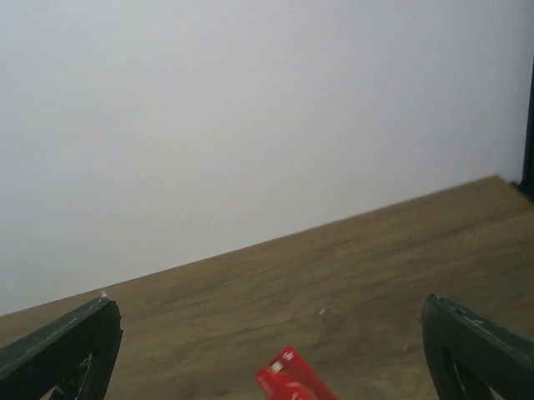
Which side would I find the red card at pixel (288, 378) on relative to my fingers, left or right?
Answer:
right
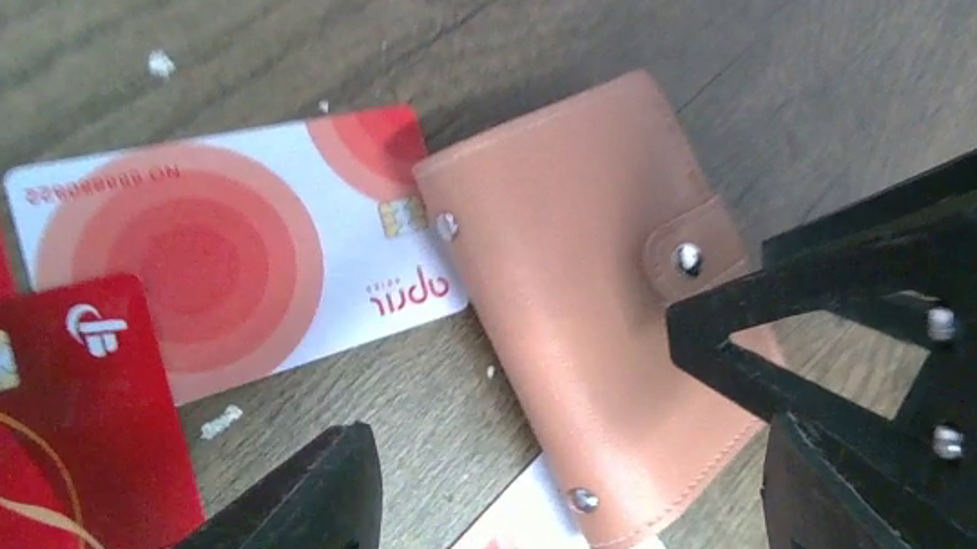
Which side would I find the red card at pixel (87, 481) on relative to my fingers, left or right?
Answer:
left
